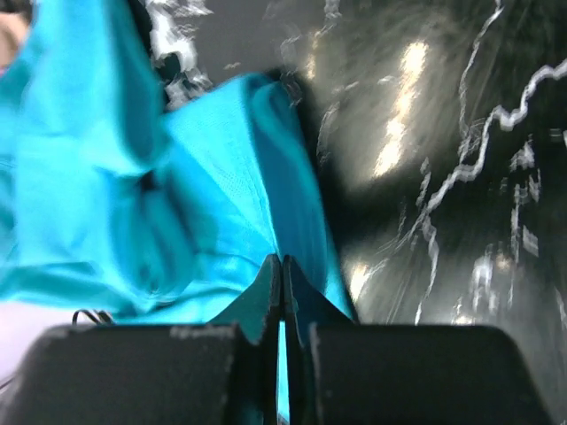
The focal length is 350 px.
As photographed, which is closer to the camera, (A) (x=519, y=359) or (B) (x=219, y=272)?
(A) (x=519, y=359)

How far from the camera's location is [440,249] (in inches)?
5.02

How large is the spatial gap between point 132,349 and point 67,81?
0.699 feet

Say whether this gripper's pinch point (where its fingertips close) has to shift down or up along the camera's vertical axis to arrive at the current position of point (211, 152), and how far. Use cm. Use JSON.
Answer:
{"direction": "up", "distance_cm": 4.8}

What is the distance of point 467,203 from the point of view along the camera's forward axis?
113mm

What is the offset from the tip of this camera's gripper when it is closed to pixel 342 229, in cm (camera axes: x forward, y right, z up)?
(0.6, 2.6, 1.3)

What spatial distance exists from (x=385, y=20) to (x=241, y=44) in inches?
2.56

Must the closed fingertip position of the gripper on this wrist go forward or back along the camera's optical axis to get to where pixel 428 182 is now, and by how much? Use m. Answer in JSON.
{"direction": "back", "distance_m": 0.030}

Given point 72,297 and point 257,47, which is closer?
point 257,47

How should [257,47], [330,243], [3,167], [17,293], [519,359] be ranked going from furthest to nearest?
1. [17,293]
2. [3,167]
3. [330,243]
4. [257,47]
5. [519,359]

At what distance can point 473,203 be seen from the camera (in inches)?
4.41

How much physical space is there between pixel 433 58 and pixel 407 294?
3.63 inches

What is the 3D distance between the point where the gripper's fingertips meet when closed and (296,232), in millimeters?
15

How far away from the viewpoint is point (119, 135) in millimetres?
177

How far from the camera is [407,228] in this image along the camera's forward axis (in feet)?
0.436

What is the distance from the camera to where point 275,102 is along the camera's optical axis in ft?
0.451

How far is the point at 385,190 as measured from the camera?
0.432 feet

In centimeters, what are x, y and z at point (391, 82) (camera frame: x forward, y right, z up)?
(11.2, 3.4, 4.3)

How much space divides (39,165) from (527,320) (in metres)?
0.309

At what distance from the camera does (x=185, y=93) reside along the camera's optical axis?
185 mm

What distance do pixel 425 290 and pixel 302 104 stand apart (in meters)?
0.090

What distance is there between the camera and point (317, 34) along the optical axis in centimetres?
12.1

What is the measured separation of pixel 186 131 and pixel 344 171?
3.09 inches

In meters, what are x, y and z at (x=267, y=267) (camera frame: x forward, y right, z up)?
(0.125, -0.007, -0.018)

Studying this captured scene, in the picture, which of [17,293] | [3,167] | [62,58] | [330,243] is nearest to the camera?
[330,243]

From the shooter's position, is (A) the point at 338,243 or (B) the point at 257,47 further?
(A) the point at 338,243

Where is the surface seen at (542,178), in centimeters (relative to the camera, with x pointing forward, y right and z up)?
(9.6, 7.2, 1.1)
